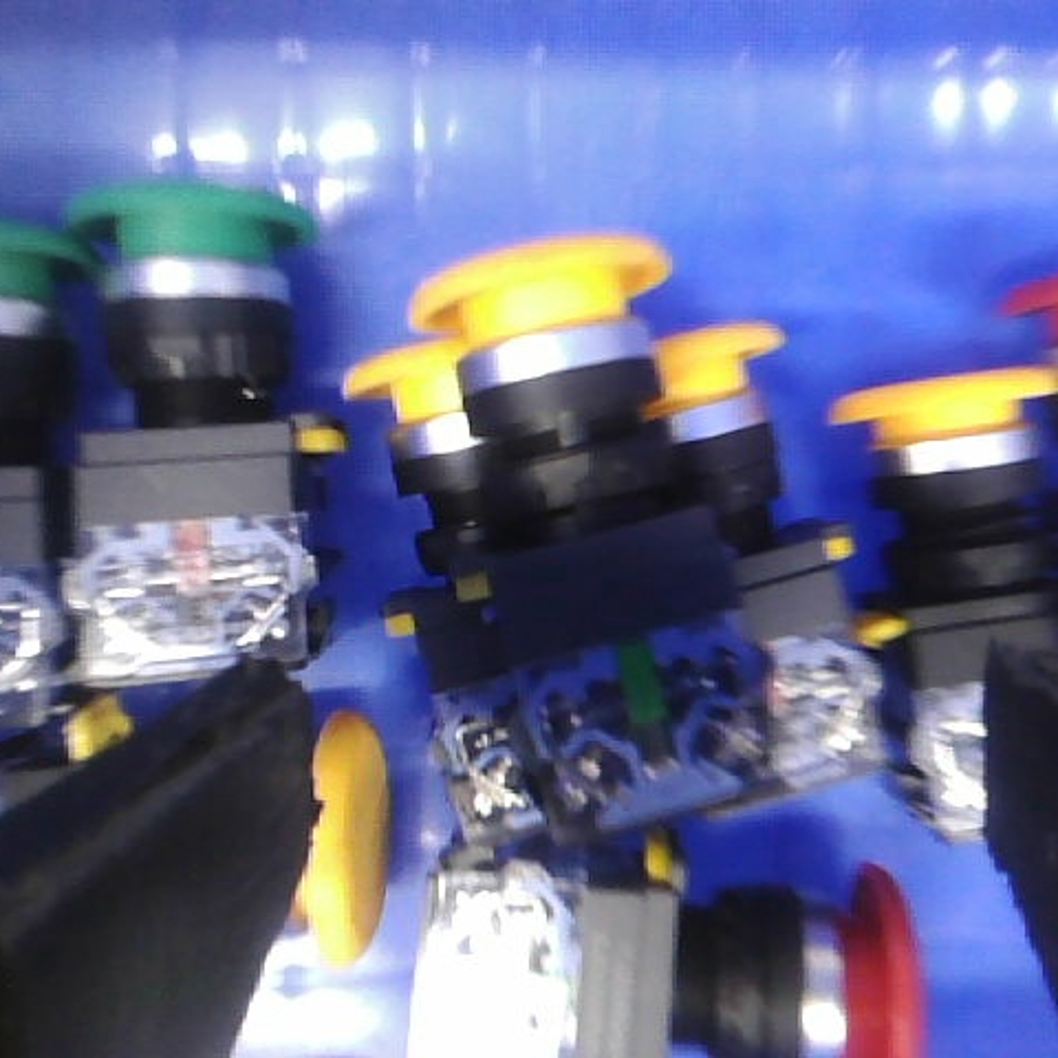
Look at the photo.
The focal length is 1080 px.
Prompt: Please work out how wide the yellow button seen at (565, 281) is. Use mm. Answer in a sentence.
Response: The width of the yellow button seen at (565, 281) is 12 millimetres.

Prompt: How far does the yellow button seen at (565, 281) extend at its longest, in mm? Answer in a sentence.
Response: Taking its longest dimension, the yellow button seen at (565, 281) measures about 37 millimetres.

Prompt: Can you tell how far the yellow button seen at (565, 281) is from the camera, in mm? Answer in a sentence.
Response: The image puts the yellow button seen at (565, 281) at a depth of 146 millimetres.

